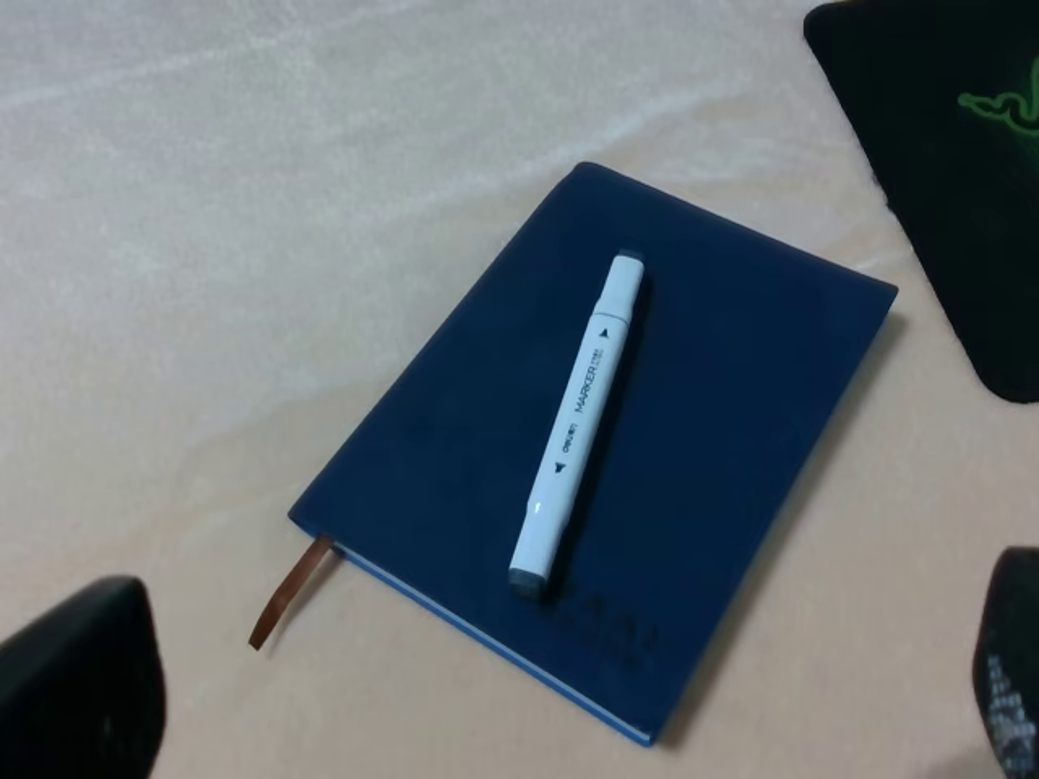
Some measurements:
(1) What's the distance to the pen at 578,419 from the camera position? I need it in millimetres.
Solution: It's about 361 mm away.
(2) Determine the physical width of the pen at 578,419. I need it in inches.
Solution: 0.6 in
